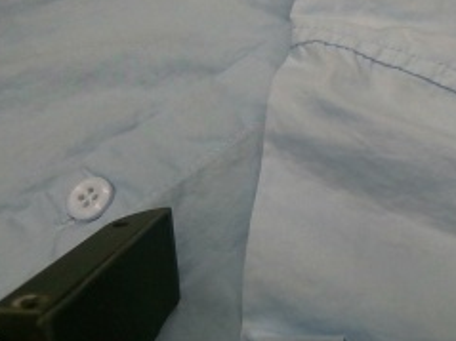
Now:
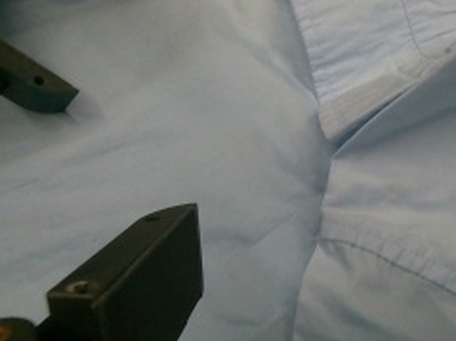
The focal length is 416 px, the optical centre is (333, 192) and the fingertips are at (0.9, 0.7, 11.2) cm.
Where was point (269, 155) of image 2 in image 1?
out of view
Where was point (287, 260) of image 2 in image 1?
[256, 82]
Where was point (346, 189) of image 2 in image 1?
out of view
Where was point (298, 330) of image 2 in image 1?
[269, 137]
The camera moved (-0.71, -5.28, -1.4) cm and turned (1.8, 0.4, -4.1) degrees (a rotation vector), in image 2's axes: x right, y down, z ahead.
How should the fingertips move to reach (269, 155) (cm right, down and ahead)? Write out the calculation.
In image 1: out of view, so can't triangulate
Depth by eye ≈ 16.1 cm
Right of the camera = (x - centre x) · depth / focal length = (269 - 333) · 16.1 / 416 = -2.5 cm
Down from the camera = (y - centre y) · depth / focal length = (155 - 192) · 16.1 / 416 = -1.4 cm
Offset = (right, down, depth) - fingertips = (-2.5, -1.4, 16.1) - (0.9, 0.7, 11.2) = (-3.4, -2.1, 4.9) cm
Is that point where the fingertips would close? no
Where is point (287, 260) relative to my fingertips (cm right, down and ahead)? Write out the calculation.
In image 1: (256, 82)
Lens distortion: small
With the camera's turn undone = (256, 82) rotated by (-1.8, -0.4, 4.1) degrees = (261, 90)
Shift in y = 90 - 260 = -170 px
Pixels from centre = 90 - 192 = -102 px
Depth = (focal length · move down - pixels from centre · move ahead) / shift = (416 · (-5.28) - (-102) · (-1.4)) / (-170) = (-2196.48 - 142.8) / (-170) = -2339.28 / (-170) = 13.8 cm
Right of the camera = (x - centre x) · depth / focal length = (287 - 333) · 13.8 / 416 = -1.5 cm
Down from the camera = (y - centre y) · depth / focal length = (260 - 192) · 13.8 / 416 = 2.3 cm
Offset = (right, down, depth) - fingertips = (-1.5, 2.3, 13.8) - (0.9, 0.7, 11.2) = (-2.4, 1.6, 2.6) cm
Is that point where the fingertips would close? no
